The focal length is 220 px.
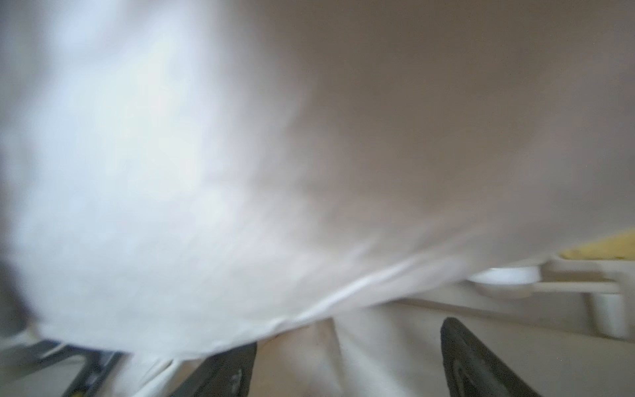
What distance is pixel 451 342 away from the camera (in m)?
0.088

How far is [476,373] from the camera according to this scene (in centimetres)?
7.2

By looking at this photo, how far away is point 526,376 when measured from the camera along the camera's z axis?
0.118 m

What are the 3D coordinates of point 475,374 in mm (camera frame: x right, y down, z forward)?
(51, 53, 73)

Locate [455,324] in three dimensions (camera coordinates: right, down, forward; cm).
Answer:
(5.3, 4.5, 8.7)

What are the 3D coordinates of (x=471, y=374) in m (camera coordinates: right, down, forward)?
(0.051, 0.055, 0.075)

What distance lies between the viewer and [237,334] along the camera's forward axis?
16.0cm

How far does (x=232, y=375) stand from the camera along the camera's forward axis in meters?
0.079

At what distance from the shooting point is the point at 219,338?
162 mm

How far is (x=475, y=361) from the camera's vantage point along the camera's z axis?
73 mm

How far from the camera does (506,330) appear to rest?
0.425 feet

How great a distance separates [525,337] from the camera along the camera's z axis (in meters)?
0.125
